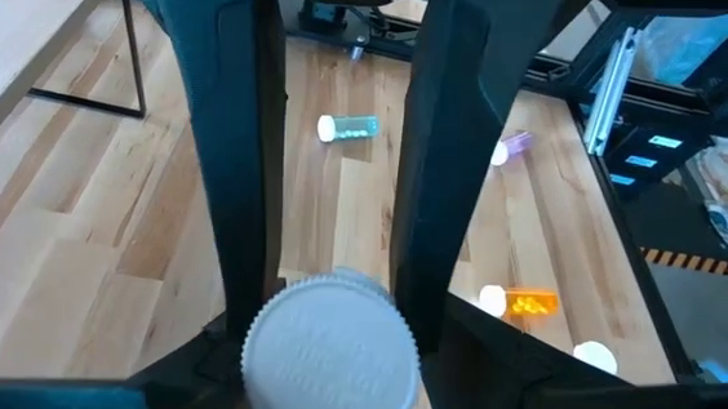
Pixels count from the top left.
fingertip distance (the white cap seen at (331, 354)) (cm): 4.4
